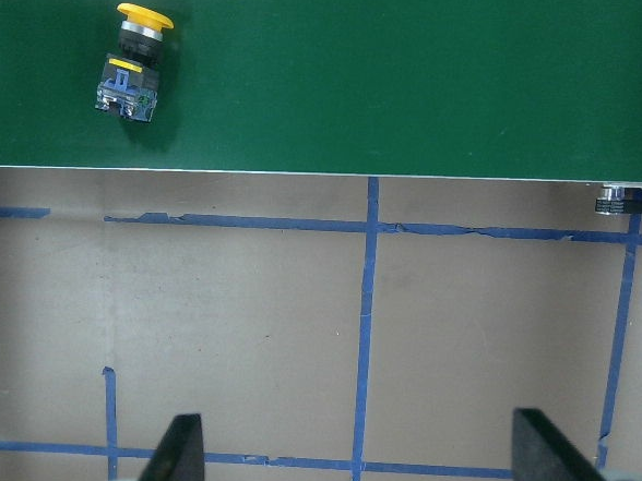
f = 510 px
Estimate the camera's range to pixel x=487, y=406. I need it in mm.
489
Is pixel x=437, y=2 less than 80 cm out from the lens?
Yes.
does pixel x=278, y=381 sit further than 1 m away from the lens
No.
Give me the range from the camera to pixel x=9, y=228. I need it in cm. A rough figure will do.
47
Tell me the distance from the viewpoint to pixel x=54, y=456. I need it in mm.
503
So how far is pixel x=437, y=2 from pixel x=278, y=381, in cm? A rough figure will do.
35
